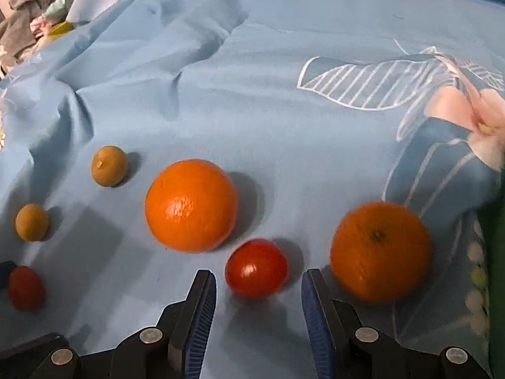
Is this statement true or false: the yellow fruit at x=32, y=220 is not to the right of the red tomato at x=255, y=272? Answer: True
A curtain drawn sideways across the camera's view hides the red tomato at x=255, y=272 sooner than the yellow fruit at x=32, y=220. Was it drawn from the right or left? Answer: Right
